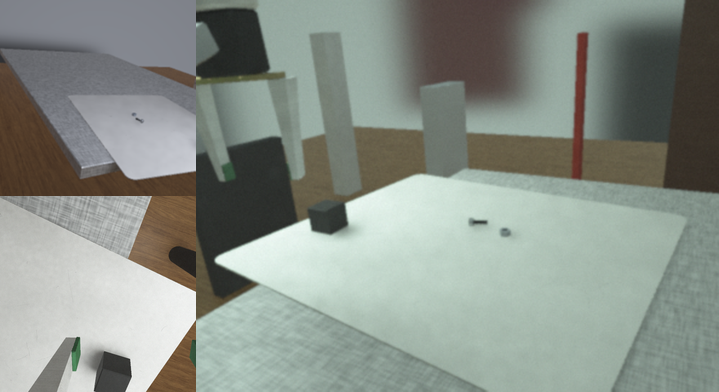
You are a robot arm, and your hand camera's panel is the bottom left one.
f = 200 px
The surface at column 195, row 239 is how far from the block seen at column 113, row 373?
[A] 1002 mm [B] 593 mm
A
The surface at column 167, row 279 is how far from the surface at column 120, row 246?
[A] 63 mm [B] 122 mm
A
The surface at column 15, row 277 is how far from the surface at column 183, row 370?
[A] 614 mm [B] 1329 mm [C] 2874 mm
B
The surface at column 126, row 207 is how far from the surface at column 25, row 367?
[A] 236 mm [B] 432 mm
A
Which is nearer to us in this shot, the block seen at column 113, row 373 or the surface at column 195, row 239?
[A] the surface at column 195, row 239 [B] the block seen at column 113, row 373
B
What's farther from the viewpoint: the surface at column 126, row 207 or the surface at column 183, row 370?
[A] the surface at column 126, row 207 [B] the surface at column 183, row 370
B
